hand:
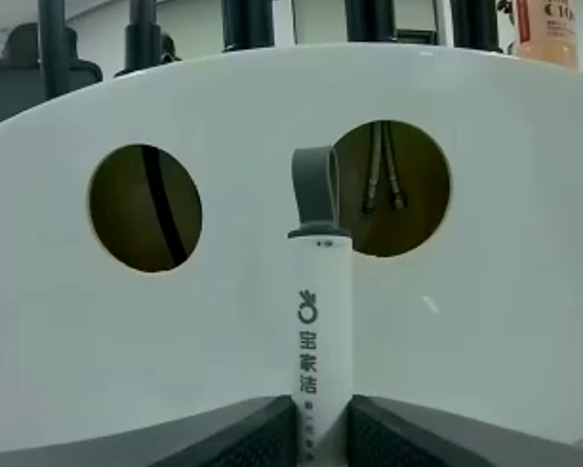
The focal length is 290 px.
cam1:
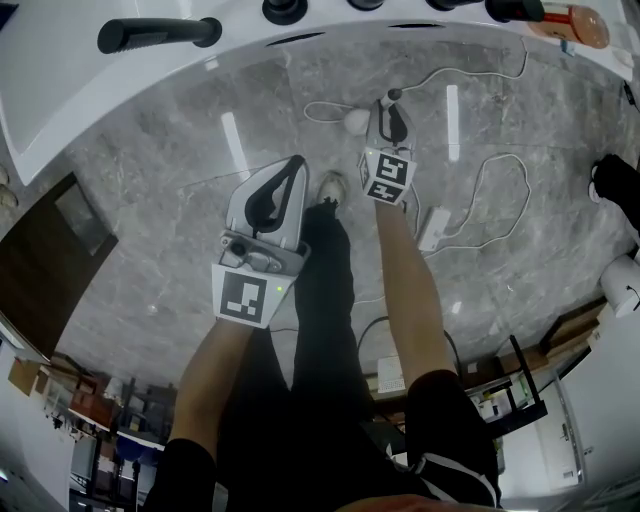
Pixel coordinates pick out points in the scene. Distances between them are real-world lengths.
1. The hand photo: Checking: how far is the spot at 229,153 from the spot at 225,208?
1.5 inches
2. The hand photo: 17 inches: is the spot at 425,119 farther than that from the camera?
no
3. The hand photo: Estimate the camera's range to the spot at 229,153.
7.9 inches
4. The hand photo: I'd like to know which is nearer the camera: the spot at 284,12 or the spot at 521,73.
the spot at 521,73
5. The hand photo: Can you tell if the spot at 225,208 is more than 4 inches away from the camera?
yes
